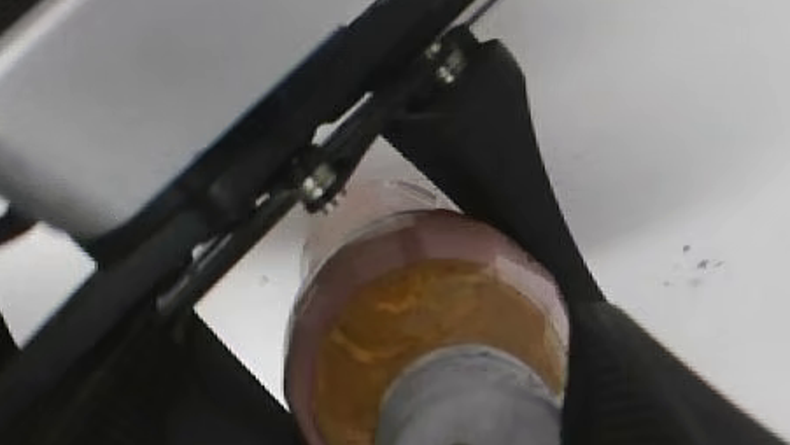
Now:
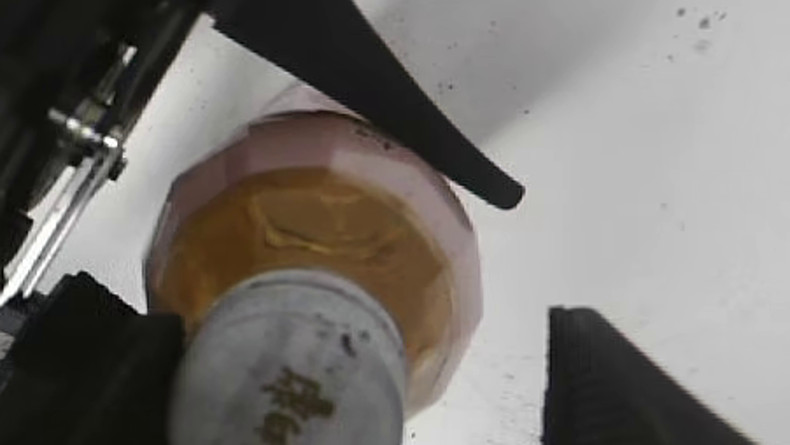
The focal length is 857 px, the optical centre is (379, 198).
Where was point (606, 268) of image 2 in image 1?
hidden
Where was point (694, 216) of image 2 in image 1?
hidden
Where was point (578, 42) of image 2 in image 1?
[602, 230]
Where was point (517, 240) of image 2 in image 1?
hidden
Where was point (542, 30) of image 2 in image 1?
[576, 207]
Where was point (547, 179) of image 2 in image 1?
hidden
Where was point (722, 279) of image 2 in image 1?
out of view
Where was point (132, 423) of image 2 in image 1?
on the gripper
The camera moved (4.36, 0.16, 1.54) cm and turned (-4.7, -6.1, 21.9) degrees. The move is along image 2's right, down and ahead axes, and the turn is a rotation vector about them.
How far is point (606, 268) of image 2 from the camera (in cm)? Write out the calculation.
Match in image 1: hidden, so can't triangulate
Depth by eye ~ 32.6 cm
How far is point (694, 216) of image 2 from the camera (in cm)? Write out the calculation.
Match in image 1: hidden, so can't triangulate
Depth by eye ~ 32.2 cm
